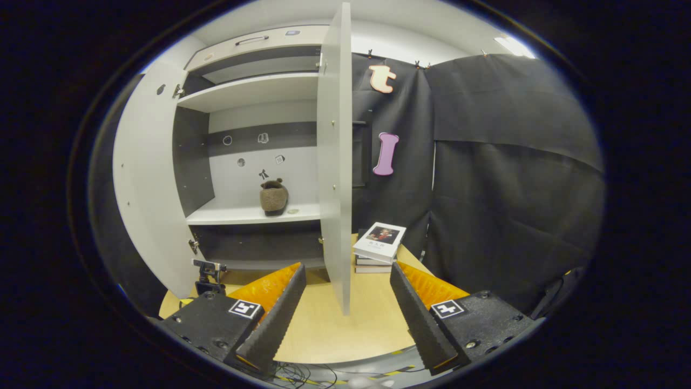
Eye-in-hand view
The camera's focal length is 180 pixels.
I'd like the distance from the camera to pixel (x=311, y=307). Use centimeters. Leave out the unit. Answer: 45.0
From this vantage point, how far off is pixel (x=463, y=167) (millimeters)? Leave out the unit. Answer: 811
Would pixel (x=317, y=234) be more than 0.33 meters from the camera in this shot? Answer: yes
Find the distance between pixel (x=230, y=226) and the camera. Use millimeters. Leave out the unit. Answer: 674
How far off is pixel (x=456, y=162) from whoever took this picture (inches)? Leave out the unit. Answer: 33.7
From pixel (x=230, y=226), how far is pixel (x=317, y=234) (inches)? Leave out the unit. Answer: 17.0
